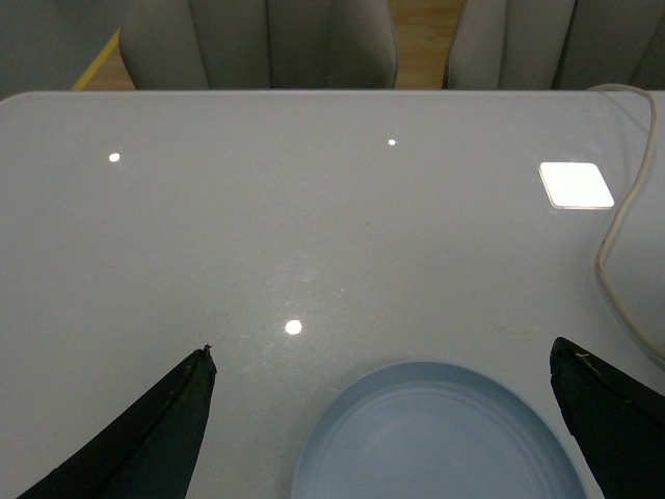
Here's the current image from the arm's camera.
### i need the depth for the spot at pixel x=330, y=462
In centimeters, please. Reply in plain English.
From the viewpoint of this photo, the spot at pixel x=330, y=462 is 30.6cm away.

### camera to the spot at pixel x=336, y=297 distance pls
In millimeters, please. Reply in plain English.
Relative to the camera, the spot at pixel x=336, y=297 sits at a depth of 399mm.

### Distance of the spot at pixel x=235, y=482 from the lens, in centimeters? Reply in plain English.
The spot at pixel x=235, y=482 lies at roughly 30.0cm from the camera.

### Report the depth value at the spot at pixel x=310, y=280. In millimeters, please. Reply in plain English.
Looking through the camera, the spot at pixel x=310, y=280 is about 412mm away.

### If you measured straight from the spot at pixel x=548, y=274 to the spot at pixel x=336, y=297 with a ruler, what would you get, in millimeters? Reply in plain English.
Between the spot at pixel x=548, y=274 and the spot at pixel x=336, y=297, the distance is 213mm.

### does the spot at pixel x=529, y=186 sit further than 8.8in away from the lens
yep

